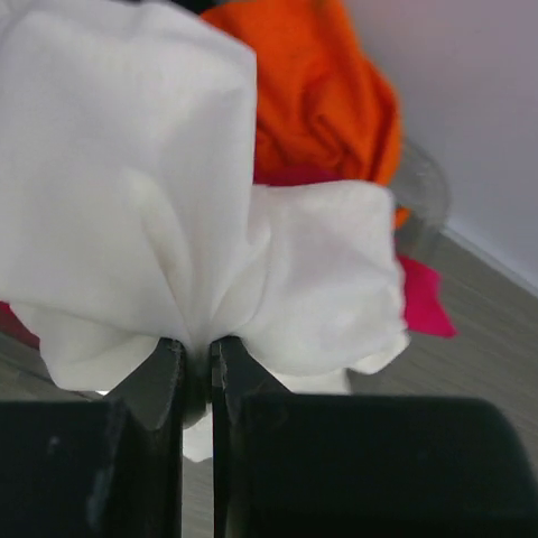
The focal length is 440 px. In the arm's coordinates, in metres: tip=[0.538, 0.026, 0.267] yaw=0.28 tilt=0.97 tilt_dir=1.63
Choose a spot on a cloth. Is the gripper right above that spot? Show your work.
Cloth: pixel (81, 198)
Where the gripper would land: (119, 308)
Offset right in the image: about -0.040 m
Offset up in the image: about 0.041 m
Image right, in the arm's axes = (cos(yaw), sin(yaw)) = (cos(0.28), sin(0.28)) = (0.961, 0.276)
Image up, in the arm's axes = (-sin(yaw), cos(yaw)) = (-0.276, 0.961)
Move = offset right * image right + offset up * image up = -0.040 * (0.961, 0.276) + 0.041 * (-0.276, 0.961) = (-0.050, 0.028) m
Target = tip + move = (0.538, 0.026) + (-0.050, 0.028) = (0.488, 0.054) m
Distance to move = sqrt((-0.050)^2 + 0.028^2) = 0.057 m
Lined up (within 0.02 m)? 0.057 >= 0.02, so no
